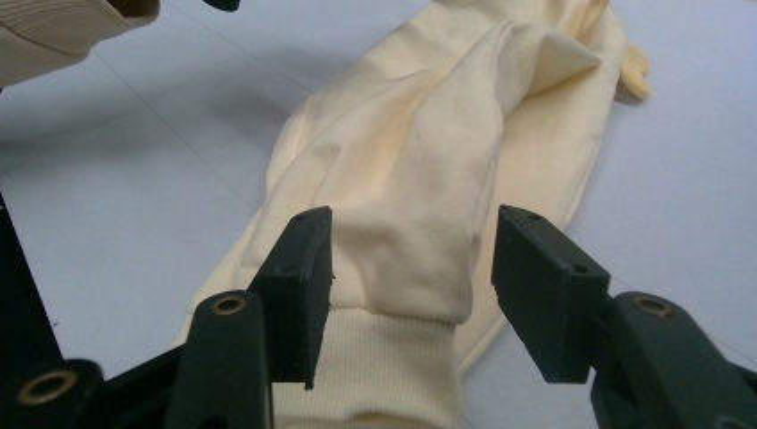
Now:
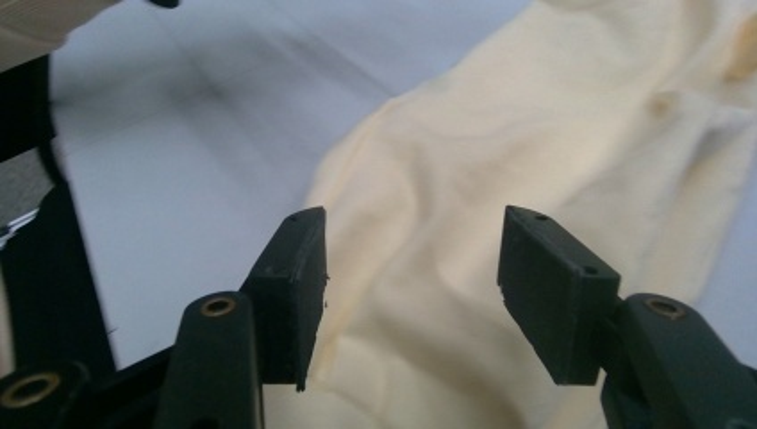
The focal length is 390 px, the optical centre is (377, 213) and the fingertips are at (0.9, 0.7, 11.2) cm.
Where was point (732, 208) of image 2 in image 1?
[595, 151]
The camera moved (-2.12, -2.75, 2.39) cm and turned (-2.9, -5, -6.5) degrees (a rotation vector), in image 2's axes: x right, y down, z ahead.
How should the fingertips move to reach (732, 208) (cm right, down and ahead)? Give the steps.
Same point in image 1: (595, 151)
Lens distortion: small
With the camera's turn undone = (595, 151) rotated by (2.9, 5, 6.5) degrees = (651, 155)
Disparity in x = 651 - 732 = -81 px
Pixels from centre = 651 - 377 = 274 px
Depth = (focal length · move right - pixels from centre · move ahead) / disparity = (390 · (-2.12) - 274 · 2.39) / (-81) = (-826.8 - 654.86) / (-81) = -1481.66 / (-81) = 18.3 cm
Right of the camera ≈ 16.9 cm
Down from the camera ≈ -0.3 cm
Offset = (right, down, depth) - fingertips = (16.9, -0.3, 18.3) - (0.9, 0.7, 11.2) = (16.0, -1.0, 7.1) cm
Would the fingertips close on that exact spot? no
